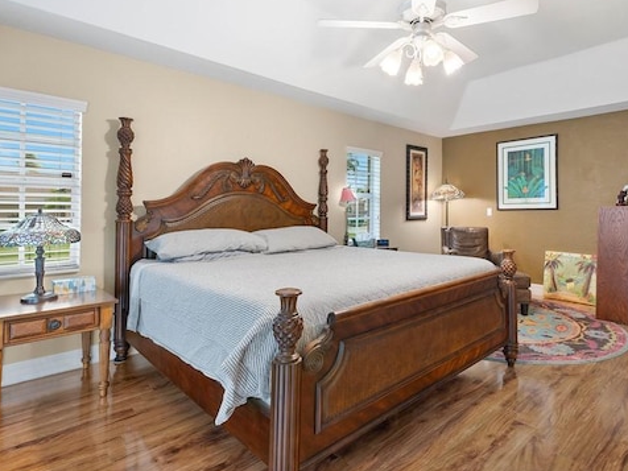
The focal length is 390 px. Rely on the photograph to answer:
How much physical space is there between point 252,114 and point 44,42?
174 cm

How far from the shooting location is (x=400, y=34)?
3.75 metres

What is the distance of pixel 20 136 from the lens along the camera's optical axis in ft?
9.96

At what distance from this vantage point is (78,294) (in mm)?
2893

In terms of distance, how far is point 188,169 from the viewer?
3799 millimetres

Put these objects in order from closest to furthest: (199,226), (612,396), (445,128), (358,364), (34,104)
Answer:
(358,364)
(612,396)
(34,104)
(199,226)
(445,128)

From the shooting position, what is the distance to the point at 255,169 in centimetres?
414

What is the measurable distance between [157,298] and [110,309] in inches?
12.3

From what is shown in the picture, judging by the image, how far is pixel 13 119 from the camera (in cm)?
301

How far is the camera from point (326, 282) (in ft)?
7.10

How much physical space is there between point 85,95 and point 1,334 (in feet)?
6.07

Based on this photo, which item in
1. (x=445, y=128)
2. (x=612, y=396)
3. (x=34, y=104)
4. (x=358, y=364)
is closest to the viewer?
(x=358, y=364)

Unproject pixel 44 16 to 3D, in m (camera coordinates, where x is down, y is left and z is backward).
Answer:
(-1.47, 1.78, -2.77)

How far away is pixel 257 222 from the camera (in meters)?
4.14

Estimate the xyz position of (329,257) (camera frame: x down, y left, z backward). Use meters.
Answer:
(0.19, -0.15, -3.36)

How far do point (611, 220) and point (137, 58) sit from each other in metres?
5.05

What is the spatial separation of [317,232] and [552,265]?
3420 millimetres

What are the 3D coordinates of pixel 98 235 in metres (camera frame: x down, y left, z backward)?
(-0.01, 1.72, -3.39)

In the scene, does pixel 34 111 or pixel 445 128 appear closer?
pixel 34 111

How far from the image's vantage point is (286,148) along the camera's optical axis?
14.7 ft

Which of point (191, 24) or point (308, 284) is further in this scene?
point (191, 24)

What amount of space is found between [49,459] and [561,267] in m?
5.50

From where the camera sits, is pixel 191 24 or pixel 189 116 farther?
pixel 189 116
